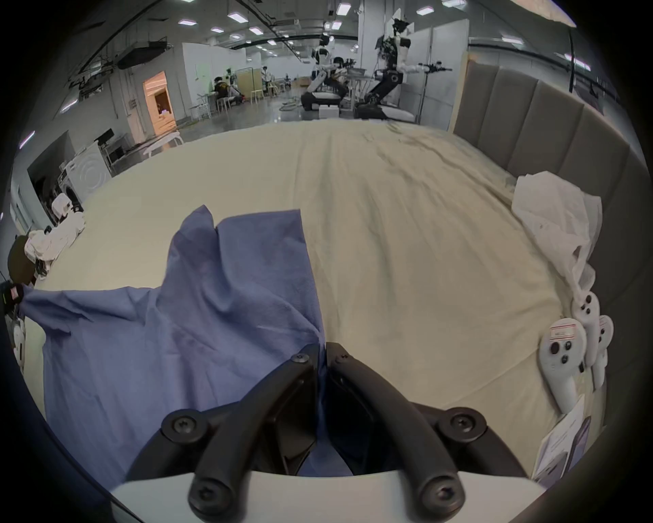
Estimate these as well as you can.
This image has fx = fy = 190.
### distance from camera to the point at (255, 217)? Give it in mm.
roughly 176 mm

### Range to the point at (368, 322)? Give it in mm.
roughly 143 mm

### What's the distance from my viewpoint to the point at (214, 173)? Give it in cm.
roughly 29.6 cm

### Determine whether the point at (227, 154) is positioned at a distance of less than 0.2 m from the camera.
no

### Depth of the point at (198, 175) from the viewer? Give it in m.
roughly 0.299 m

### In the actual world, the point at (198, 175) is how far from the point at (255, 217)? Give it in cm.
roughly 25.2 cm

